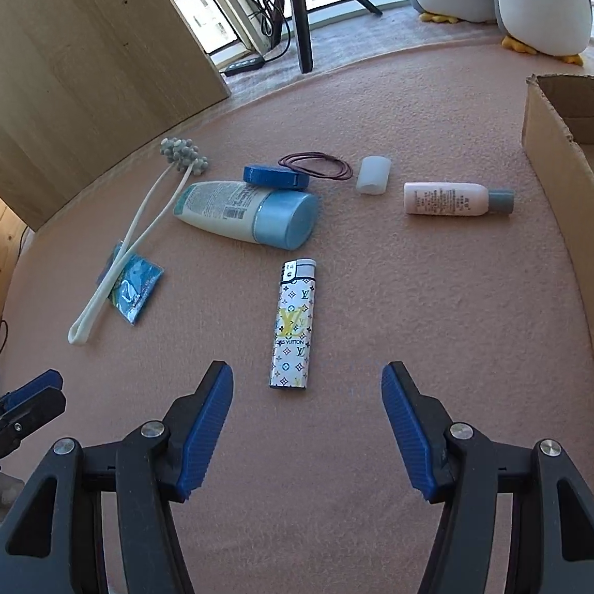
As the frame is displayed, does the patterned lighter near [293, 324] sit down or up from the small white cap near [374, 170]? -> Down
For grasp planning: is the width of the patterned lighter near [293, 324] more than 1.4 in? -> No
